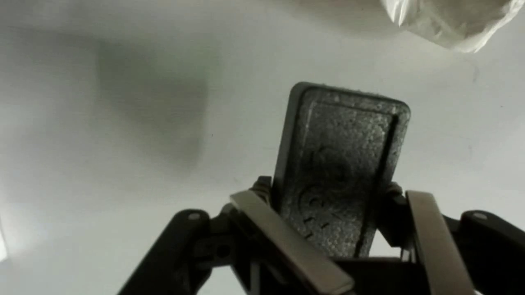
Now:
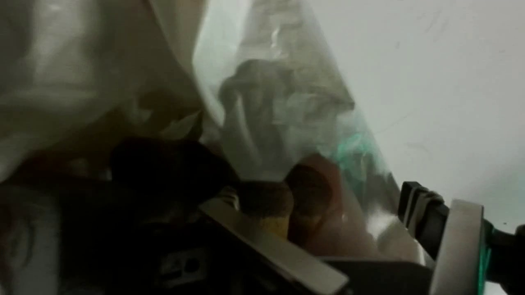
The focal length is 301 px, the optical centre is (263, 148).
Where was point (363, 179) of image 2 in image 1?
out of view
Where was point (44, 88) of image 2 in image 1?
out of view
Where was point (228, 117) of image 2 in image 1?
out of view
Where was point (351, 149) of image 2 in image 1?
out of view
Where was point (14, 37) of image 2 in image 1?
out of view
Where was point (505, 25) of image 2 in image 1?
out of view
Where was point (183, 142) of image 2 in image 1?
out of view
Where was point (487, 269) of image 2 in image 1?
on the gripper
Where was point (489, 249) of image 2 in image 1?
on the gripper
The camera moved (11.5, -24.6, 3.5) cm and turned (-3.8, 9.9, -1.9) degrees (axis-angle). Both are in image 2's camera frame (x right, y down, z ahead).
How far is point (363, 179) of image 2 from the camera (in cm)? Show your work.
In image 1: out of view, so can't triangulate
Estimated depth ≈ 16.8 cm
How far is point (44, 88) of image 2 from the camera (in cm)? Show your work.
In image 1: out of view, so can't triangulate
Estimated depth ≈ 15.6 cm
